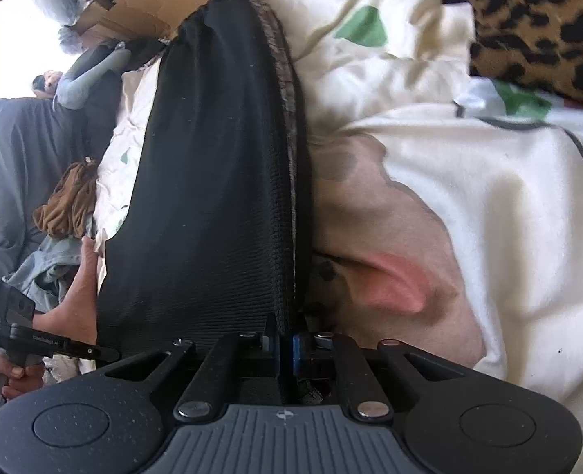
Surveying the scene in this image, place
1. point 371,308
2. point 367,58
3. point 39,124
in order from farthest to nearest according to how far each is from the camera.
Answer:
1. point 39,124
2. point 367,58
3. point 371,308

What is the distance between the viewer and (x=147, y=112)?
1.700ft

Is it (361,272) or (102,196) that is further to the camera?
(102,196)

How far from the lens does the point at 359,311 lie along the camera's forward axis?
0.474ft

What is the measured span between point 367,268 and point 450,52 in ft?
0.466

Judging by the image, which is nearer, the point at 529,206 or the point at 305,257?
the point at 529,206

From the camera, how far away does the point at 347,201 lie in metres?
0.154

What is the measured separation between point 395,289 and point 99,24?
106.5 centimetres

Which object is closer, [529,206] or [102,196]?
[529,206]

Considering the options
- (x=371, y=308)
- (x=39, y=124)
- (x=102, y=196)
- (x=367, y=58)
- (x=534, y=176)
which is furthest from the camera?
(x=39, y=124)

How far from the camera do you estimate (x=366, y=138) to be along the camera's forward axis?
0.160 m

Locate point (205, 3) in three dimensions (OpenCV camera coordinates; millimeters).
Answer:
(-207, -575, 560)

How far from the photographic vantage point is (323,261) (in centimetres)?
16.0

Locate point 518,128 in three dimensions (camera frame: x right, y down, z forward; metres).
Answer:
(0.094, -0.046, 0.094)

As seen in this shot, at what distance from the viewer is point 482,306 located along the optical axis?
95mm

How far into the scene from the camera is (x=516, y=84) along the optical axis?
0.327ft

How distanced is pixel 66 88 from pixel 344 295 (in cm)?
98.5

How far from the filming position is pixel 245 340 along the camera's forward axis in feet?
0.312

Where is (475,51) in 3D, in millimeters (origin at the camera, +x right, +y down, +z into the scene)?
(78, -79, 93)

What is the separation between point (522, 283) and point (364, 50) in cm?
18.5

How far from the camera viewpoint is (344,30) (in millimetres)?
203

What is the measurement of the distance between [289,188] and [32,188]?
1.009m

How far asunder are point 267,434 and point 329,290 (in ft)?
0.365
